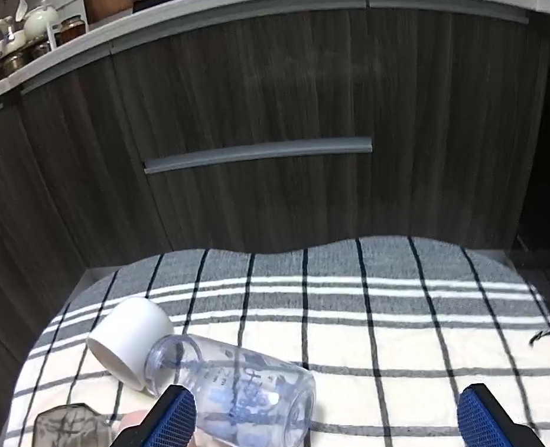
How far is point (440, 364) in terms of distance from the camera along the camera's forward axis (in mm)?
261

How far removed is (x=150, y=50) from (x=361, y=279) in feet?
2.38

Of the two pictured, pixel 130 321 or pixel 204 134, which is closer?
pixel 130 321

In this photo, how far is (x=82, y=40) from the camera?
0.73 meters

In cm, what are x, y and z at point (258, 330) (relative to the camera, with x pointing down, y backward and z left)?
(9.9, -32.9, 1.7)

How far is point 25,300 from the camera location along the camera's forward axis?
0.88 metres

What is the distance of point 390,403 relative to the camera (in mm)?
243

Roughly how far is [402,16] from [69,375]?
32.27 inches

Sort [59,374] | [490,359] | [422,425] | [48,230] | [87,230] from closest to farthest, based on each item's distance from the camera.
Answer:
[422,425], [490,359], [59,374], [48,230], [87,230]

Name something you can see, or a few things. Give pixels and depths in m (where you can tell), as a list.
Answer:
- jar [250, 404]
- drawer handle [256, 156]: 0.878 m

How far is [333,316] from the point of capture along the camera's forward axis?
32.8 cm

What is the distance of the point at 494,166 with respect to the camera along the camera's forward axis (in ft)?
2.57

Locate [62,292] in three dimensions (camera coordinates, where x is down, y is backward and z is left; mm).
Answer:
(193, -1055, 719)

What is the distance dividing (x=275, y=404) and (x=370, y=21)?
734mm

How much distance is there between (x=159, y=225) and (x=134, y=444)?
39.68 inches

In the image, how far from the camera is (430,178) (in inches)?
33.02

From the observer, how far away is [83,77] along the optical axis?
799 mm

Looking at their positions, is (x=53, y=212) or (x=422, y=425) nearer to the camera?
(x=422, y=425)
